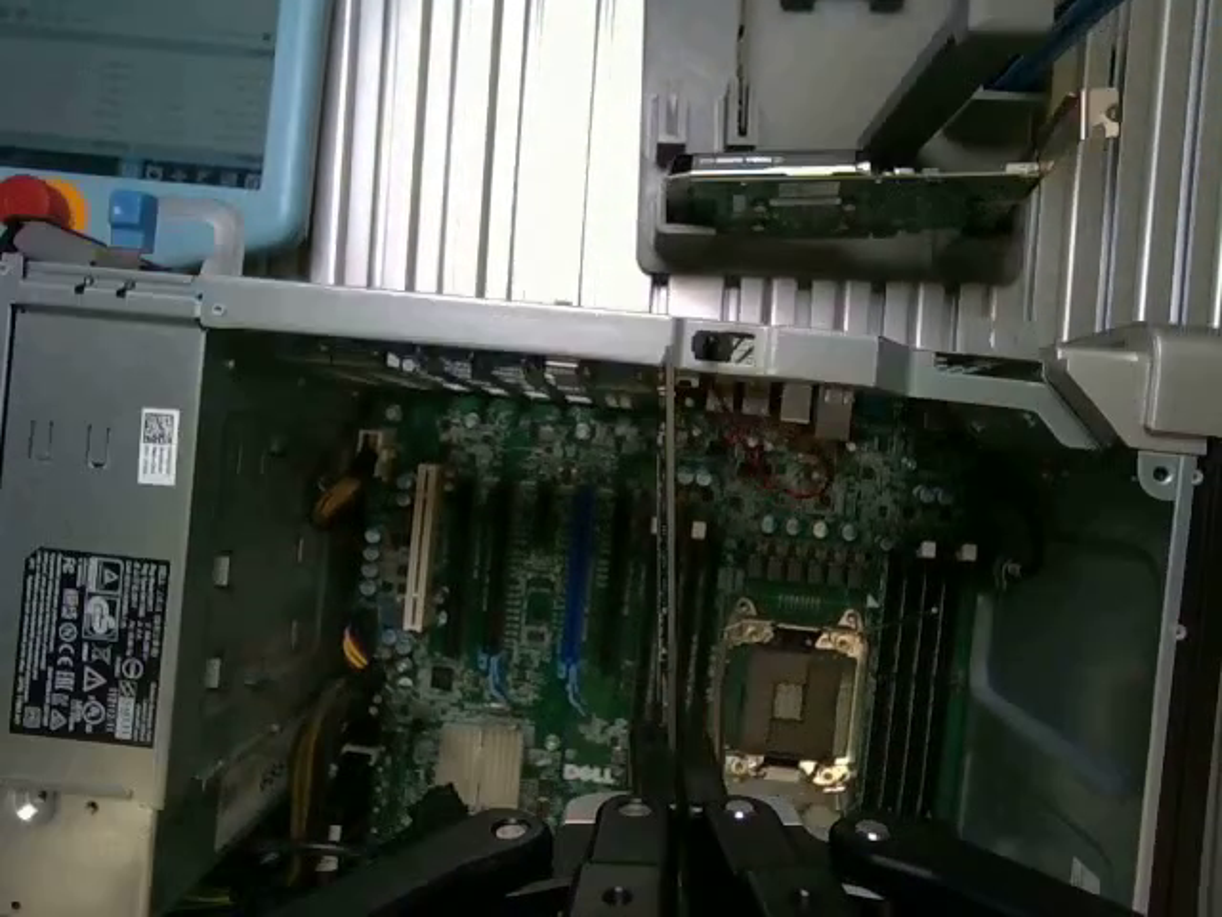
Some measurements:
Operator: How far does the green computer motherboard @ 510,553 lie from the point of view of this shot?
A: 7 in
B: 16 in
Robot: B
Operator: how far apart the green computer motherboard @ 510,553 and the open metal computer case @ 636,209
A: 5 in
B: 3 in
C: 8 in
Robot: C
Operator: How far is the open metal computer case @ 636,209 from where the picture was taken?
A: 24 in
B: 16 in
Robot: B
